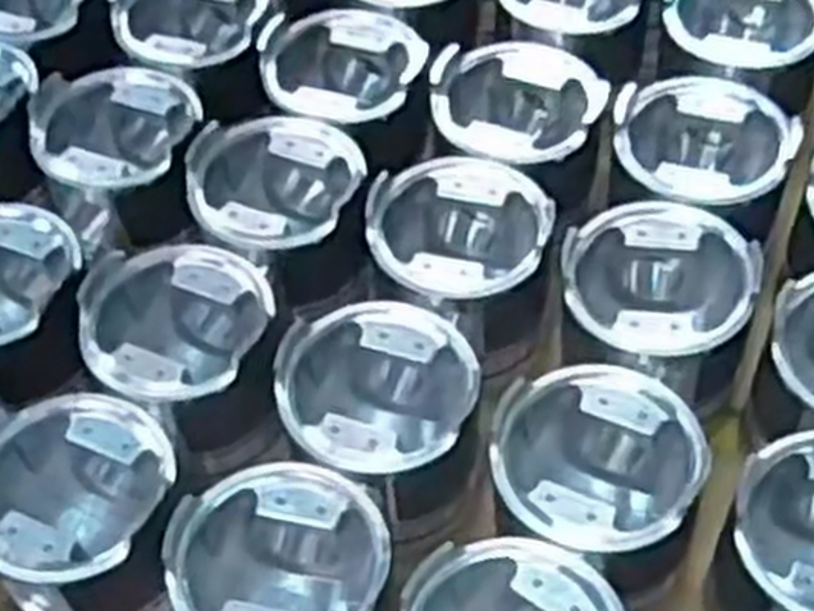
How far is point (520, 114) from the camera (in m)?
0.686
